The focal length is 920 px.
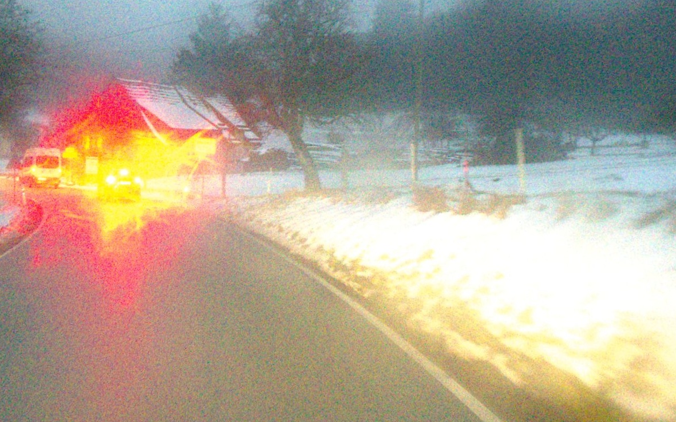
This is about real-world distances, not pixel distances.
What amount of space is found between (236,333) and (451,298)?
226 cm

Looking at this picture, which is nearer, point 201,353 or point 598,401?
point 598,401

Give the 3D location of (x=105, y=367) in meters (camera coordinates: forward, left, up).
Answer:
(7.41, 1.88, -1.21)

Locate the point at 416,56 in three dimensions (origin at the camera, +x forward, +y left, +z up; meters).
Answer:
(38.79, -3.28, 6.18)

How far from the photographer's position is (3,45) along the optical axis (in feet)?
139

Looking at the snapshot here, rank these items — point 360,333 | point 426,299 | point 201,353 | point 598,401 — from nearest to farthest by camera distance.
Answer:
point 598,401, point 201,353, point 360,333, point 426,299

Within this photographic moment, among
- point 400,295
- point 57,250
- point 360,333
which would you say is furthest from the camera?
point 57,250

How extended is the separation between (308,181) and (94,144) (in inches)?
1803

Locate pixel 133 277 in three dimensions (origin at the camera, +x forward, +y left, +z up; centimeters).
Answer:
(1384, 309, -96)

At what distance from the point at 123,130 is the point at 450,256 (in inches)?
2610

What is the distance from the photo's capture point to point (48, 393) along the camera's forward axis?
6.57m

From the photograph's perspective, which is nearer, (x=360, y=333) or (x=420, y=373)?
(x=420, y=373)

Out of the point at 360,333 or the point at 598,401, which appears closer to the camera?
the point at 598,401

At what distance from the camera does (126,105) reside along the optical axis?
74.9 meters

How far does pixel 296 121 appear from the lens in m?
29.1

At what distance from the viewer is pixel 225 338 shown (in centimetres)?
876

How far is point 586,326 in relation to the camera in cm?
706

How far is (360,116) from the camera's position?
104 feet

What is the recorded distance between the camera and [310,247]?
58.8ft

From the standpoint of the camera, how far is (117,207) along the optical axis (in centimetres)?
4314

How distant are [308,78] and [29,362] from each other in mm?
22849

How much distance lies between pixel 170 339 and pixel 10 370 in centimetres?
171

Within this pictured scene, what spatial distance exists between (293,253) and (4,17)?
28164mm
